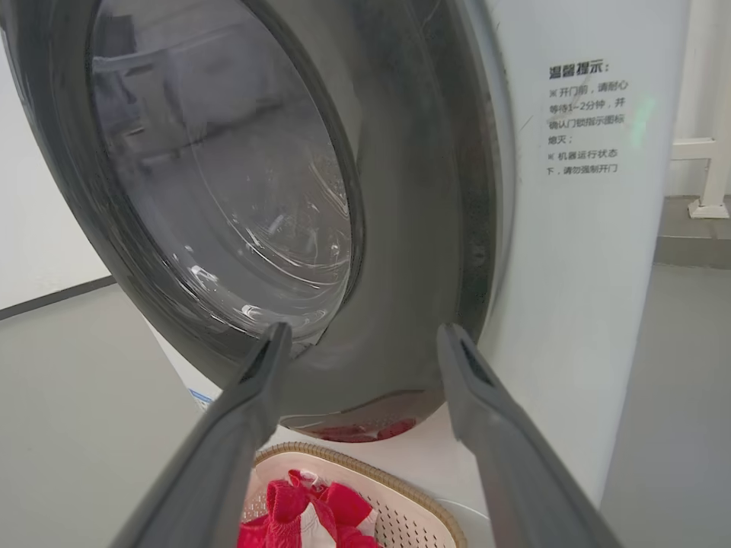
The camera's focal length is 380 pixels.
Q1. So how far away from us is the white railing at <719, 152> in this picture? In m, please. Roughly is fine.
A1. about 0.79 m

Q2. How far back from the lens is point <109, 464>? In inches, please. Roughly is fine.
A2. about 26 in

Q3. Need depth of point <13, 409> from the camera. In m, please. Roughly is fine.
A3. about 0.84 m

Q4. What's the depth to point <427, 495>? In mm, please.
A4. about 383 mm

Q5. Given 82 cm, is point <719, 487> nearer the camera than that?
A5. yes

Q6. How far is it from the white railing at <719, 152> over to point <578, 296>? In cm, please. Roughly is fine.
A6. about 91 cm

